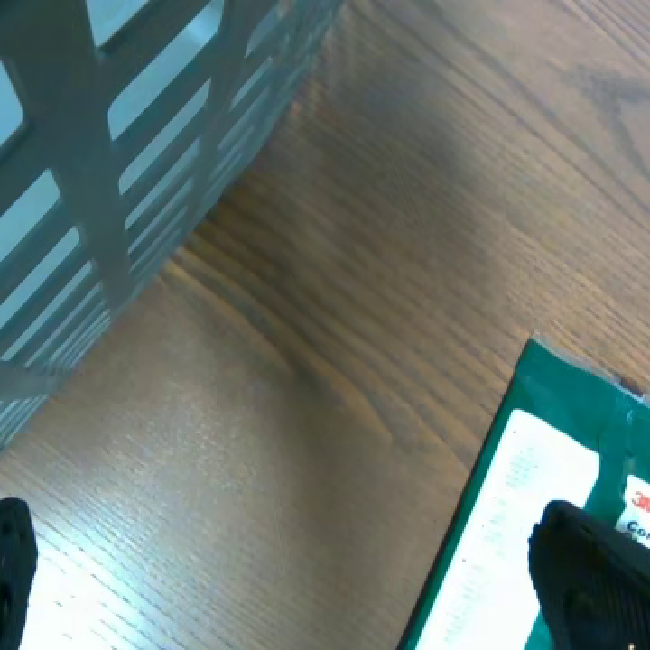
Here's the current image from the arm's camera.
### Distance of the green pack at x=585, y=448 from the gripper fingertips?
~264 mm

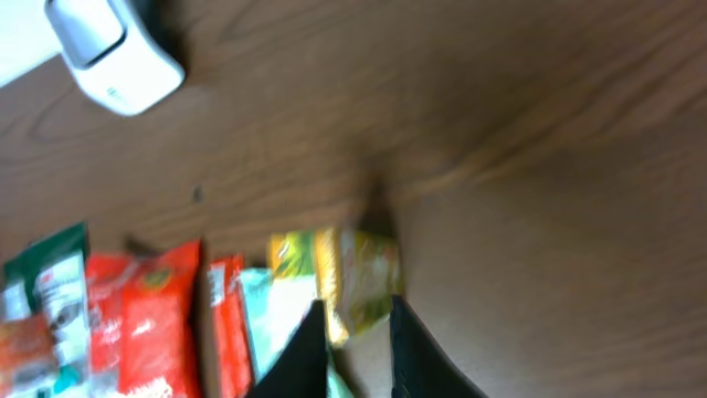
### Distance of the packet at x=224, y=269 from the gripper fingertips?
~264 mm

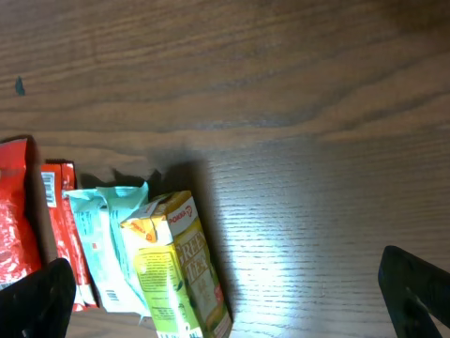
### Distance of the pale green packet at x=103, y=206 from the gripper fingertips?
~184 mm

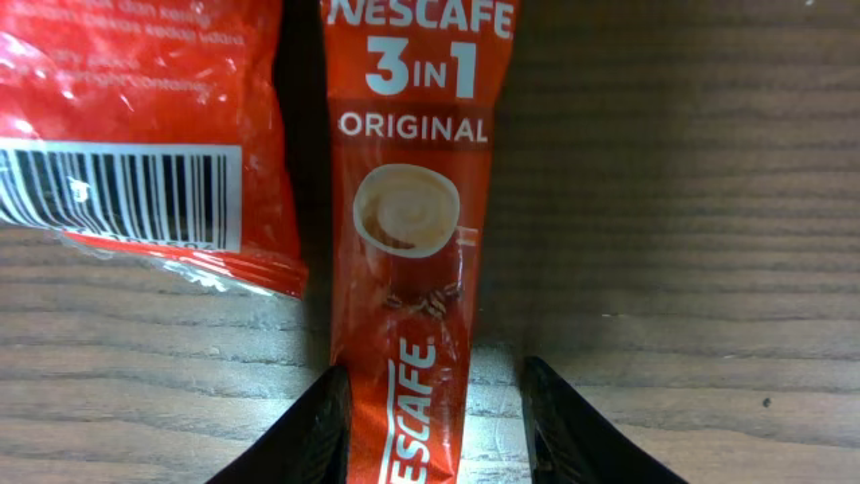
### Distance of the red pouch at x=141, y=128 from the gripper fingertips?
~73 mm

